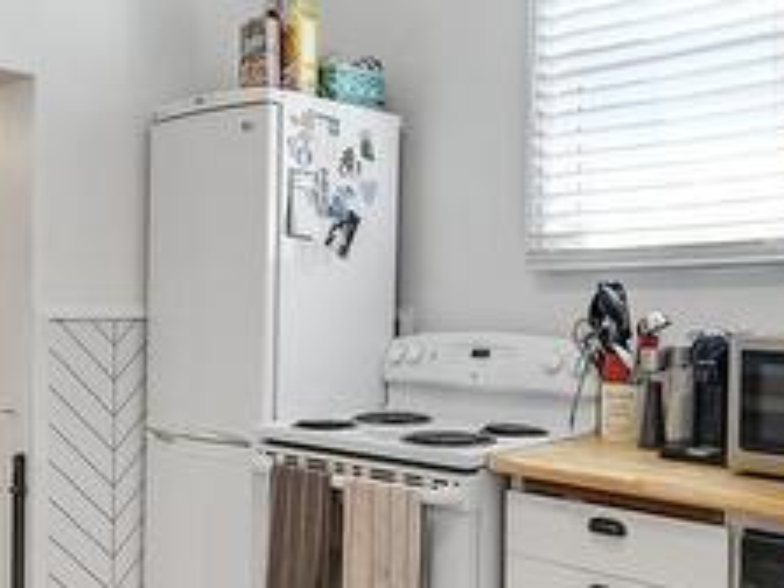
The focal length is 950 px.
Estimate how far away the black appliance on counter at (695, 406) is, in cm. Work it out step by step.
Edges: (700, 332), (695, 461)
Real size ≈ 30.2 cm
Size in pixels = √((700 − 695)² + (461 − 332)²) = 129 px
Distance from the camera = focal length × real size ÷ size in pixels = 950 × 30.2 ÷ 129 = 222.4 cm
